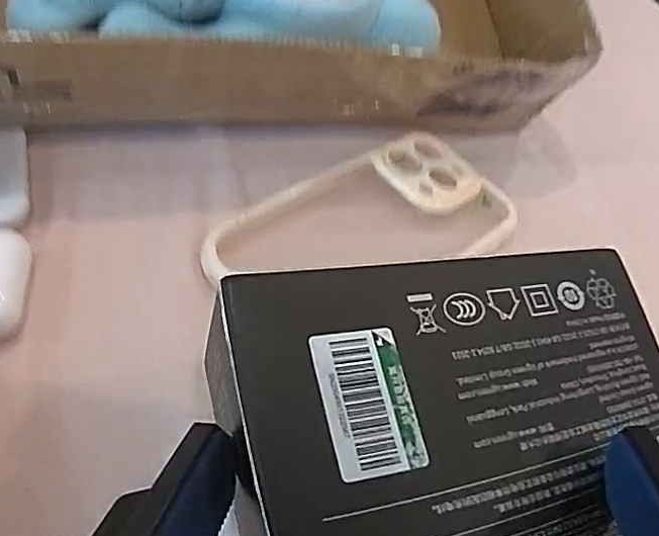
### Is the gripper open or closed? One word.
Open

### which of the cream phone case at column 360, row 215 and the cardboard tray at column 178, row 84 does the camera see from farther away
The cream phone case is farther.

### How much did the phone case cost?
The photo can't show what the phone case cost.

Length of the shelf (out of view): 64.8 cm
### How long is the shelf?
64.8 cm

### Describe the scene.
A black box with a barcode sticker and pale printed text sits near the gripper on a pale pink surface. Behind it lie a cream phone case and a cardboard box holding something soft and light blue. Parts of white objects show at the left edge.

